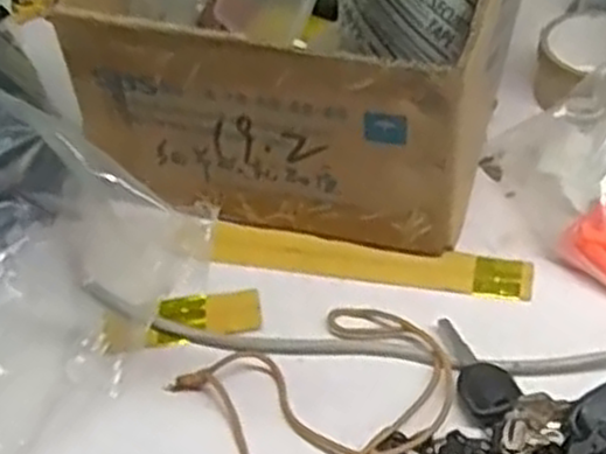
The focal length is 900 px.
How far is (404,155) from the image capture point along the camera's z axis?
53.7 centimetres

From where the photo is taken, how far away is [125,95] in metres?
0.571

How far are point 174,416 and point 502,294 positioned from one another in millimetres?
217

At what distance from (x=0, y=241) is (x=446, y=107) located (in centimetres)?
25.2

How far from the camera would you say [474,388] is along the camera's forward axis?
1.641ft

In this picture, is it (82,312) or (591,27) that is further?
(591,27)

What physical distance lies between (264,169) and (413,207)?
0.322 feet

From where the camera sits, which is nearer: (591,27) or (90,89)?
(90,89)

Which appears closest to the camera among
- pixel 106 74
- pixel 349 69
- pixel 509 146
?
pixel 349 69

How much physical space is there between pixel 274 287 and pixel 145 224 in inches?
3.62

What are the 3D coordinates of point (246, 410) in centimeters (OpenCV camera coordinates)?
(-3.2, 10.6, 51.4)

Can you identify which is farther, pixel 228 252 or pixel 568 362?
pixel 228 252

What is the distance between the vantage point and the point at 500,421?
0.482m

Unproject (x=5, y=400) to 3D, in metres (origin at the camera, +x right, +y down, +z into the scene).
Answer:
(-0.173, 0.102, 0.527)

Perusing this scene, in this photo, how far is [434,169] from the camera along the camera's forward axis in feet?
1.767

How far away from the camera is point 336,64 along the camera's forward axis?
0.507m

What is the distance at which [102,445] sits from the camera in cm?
50.1

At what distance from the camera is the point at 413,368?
519mm

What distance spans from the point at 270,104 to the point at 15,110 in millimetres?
143

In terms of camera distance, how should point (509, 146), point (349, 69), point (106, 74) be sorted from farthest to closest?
point (509, 146)
point (106, 74)
point (349, 69)

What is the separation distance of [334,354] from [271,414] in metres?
0.056

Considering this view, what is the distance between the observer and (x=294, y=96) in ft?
1.730

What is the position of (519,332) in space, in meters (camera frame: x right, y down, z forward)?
(0.131, 0.064, 0.536)
